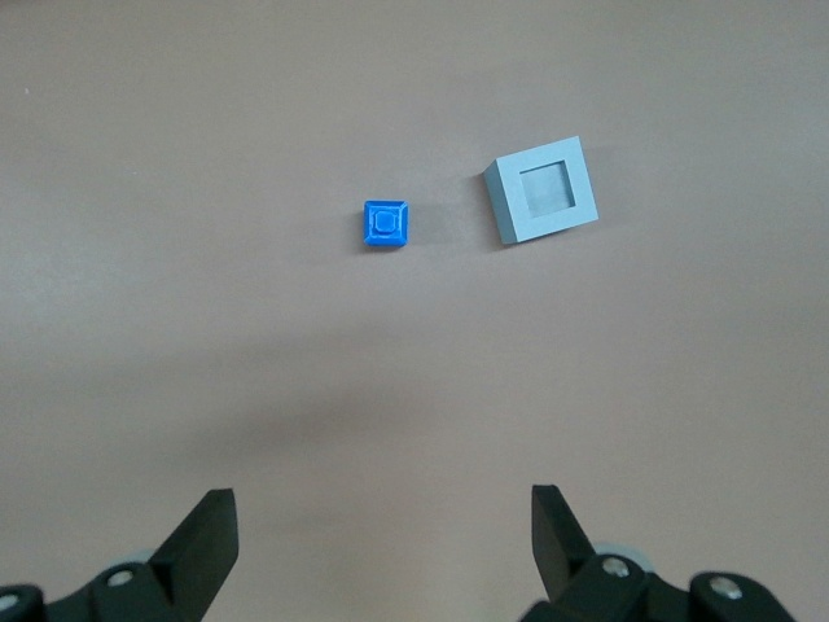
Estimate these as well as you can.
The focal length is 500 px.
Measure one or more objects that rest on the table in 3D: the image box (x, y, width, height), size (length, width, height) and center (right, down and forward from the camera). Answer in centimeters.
1. light blue square block: [484, 136, 114, 108]; [9.9, 8.9, 8.0]; [13.5, -12.9, 56.1] cm

